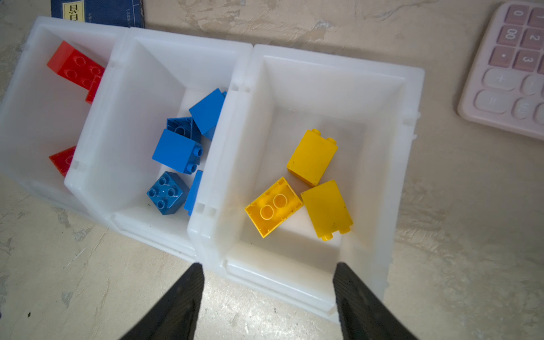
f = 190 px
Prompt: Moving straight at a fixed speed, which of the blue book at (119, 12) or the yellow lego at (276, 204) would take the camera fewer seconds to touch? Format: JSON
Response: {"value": "the yellow lego"}

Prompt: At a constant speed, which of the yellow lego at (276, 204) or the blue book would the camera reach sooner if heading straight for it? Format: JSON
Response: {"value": "the yellow lego"}

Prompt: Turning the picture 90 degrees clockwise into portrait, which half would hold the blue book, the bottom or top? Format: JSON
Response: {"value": "top"}

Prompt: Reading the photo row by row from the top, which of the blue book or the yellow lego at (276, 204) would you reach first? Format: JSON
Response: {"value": "the blue book"}

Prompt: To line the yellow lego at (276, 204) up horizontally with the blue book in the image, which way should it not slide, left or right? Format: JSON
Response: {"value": "right"}

